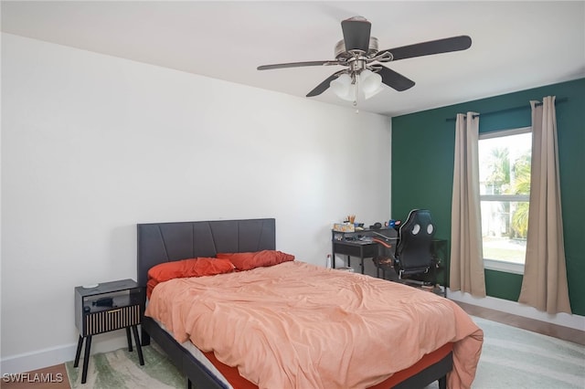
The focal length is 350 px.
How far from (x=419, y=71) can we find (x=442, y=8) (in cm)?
118

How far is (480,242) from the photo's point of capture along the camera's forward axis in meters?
4.30

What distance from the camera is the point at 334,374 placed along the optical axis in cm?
158

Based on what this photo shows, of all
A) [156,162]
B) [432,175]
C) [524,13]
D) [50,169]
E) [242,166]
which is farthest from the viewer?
[432,175]

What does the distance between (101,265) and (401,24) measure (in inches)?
122

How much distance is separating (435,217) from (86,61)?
14.6 feet

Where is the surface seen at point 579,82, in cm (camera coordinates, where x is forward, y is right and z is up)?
(362, 298, 116)

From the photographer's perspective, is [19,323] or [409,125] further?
[409,125]

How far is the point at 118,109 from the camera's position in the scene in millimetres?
3105

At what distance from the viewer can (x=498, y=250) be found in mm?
4379

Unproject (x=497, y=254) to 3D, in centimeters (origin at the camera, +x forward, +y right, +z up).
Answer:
(438, 258, -75)

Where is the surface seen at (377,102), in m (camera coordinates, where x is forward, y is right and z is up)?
(4.62, 1.12, 1.22)

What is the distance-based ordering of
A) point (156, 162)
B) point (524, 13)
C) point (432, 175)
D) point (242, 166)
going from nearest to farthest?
1. point (524, 13)
2. point (156, 162)
3. point (242, 166)
4. point (432, 175)

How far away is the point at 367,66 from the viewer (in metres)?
2.36

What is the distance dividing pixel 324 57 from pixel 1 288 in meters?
3.15

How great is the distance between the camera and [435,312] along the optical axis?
2172mm

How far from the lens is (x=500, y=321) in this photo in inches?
150

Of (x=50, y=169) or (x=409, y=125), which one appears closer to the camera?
(x=50, y=169)

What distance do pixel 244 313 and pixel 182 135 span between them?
210 centimetres

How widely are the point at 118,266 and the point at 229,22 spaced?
2.25 m

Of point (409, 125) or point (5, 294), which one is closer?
point (5, 294)

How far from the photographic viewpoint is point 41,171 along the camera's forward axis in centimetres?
276

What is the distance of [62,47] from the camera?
9.37 feet
